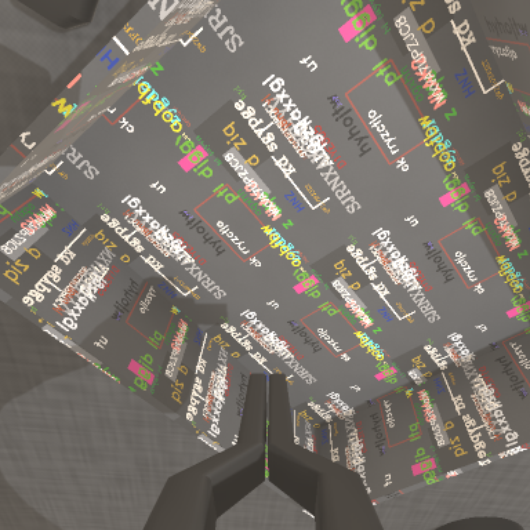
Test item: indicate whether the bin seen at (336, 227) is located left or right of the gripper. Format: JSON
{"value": "right"}
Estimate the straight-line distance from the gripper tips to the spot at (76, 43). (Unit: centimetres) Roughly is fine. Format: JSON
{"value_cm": 14}
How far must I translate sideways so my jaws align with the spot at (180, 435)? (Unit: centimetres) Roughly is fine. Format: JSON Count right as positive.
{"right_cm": -7}
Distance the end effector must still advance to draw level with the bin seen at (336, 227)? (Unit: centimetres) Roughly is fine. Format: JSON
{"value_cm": 8}
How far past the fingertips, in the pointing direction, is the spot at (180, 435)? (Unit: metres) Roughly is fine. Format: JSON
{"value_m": 0.09}
